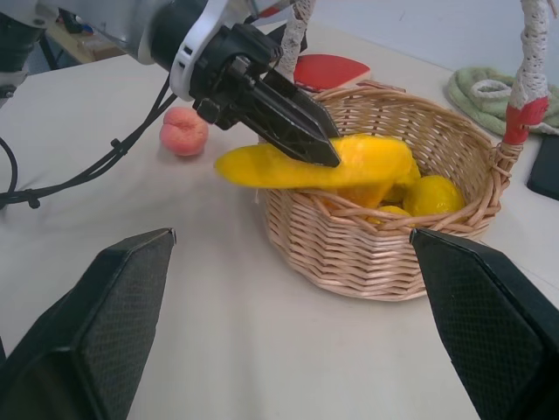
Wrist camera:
Question: Distance from camera to pixel (x=359, y=103): does it exceed 23 in? Answer yes or no.
Answer: no

Question: Kindly provide the distance between pixel (x=538, y=67) and the pink-orange peach at (x=184, y=131). Reply in plain English.
Answer: About 12.2 in, straight-line.

Question: Can you tell how far the pink-orange peach at (x=184, y=131) is from the camera? Reply in plain English.
Answer: 14.8 in.

Question: i need the depth for pixel (x=266, y=90)
Reply in plain English.
Answer: Around 7.5 in.

Question: When you look at this photo, can you tell me which of the two, pixel (x=535, y=172) or pixel (x=17, y=266), is positioned farther away from the camera that took it? Reply in plain English.
Answer: Pixel (x=535, y=172) sits farther back.

Question: What distance is there between pixel (x=17, y=266) and pixel (x=309, y=156)? Reply in plain English.
Answer: My estimate is 10.5 in.

Question: What's the distance from my viewpoint to pixel (x=538, y=67)? Reply in plain English.
Answer: Estimated at 8.1 in.

